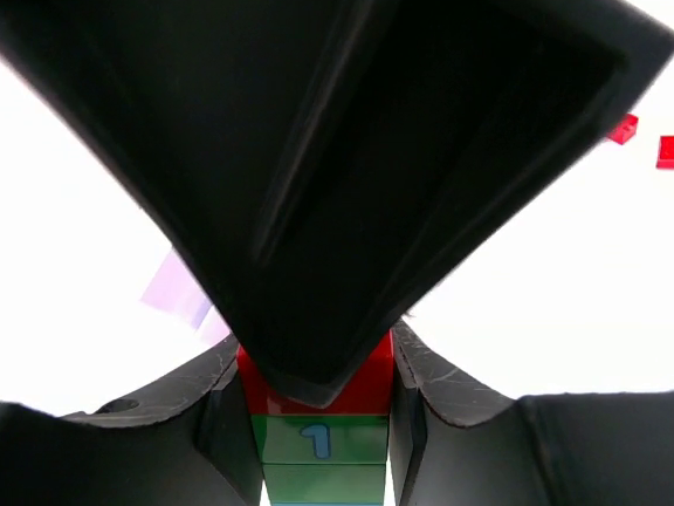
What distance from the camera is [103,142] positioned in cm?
5.3

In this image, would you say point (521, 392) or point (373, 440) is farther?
point (521, 392)

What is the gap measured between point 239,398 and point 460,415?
51mm

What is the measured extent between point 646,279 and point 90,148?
366 millimetres

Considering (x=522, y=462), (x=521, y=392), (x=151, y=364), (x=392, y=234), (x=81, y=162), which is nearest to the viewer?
(x=522, y=462)

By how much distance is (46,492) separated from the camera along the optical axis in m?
0.041

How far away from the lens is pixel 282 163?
0.188ft

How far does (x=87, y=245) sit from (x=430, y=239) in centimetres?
58.1

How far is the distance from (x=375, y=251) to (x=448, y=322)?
1.041 ft

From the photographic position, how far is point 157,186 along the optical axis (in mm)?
59

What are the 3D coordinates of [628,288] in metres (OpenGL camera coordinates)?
(0.210, -0.026, -0.321)

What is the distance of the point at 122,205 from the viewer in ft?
1.863

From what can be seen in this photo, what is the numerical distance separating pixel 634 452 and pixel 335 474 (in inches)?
3.87

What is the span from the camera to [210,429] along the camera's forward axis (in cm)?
7.6

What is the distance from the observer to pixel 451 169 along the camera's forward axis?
0.180 feet

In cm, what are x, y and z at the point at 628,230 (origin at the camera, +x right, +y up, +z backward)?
(22.0, 1.7, -33.9)

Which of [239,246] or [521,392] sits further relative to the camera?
[521,392]

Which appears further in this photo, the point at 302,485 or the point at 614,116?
the point at 302,485

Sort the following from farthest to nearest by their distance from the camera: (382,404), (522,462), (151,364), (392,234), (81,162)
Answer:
(81,162), (151,364), (382,404), (392,234), (522,462)

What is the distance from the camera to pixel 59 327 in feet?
1.793

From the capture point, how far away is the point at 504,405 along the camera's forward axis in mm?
70

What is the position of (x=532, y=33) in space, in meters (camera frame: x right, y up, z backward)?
(0.019, 0.021, -0.044)

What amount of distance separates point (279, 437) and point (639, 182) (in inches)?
14.29
